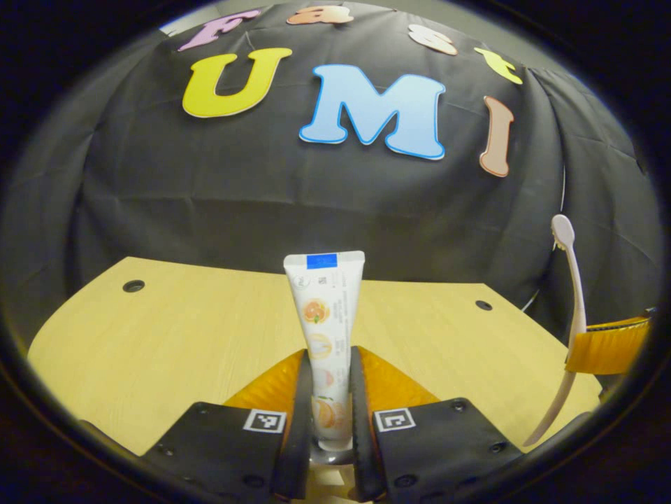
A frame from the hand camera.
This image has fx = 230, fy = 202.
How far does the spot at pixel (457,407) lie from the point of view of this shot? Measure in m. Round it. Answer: 0.06
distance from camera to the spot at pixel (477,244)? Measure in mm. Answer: 645
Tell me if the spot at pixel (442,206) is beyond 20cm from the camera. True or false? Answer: true
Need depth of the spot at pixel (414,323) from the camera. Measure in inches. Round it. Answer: 18
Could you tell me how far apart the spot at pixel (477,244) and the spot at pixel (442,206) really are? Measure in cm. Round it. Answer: 21
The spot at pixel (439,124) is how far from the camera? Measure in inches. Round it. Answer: 20
